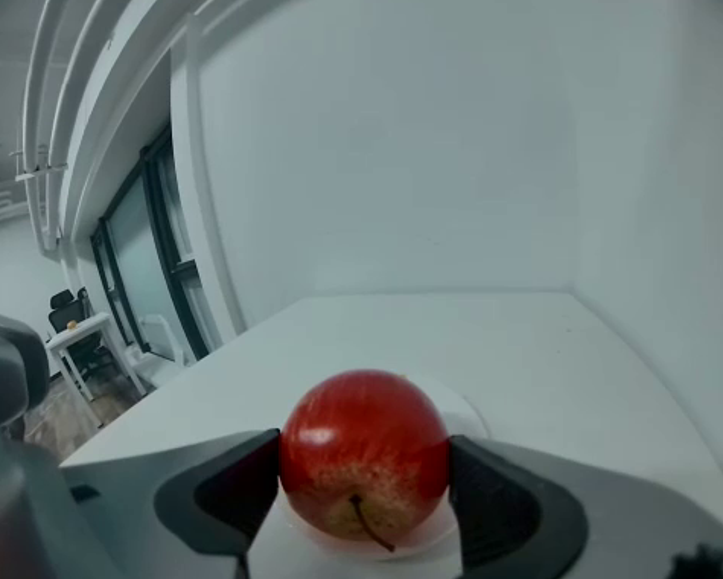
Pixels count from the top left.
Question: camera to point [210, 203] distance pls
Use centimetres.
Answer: about 67.6 centimetres

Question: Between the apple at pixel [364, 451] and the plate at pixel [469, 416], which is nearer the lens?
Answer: the apple

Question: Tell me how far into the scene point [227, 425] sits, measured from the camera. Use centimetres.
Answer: about 19.1 centimetres

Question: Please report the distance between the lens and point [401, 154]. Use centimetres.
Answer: about 43.7 centimetres

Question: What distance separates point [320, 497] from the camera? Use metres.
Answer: about 0.057 metres

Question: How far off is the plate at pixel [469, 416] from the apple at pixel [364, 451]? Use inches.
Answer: about 5.8 inches

